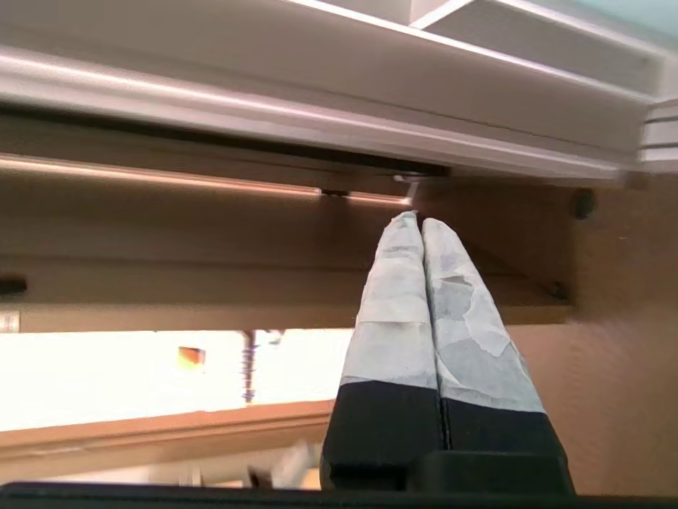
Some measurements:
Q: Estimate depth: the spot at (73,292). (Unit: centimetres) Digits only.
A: 65.3
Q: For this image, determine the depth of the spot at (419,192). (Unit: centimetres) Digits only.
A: 148.7
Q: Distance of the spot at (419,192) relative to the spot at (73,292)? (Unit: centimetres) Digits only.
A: 107.6
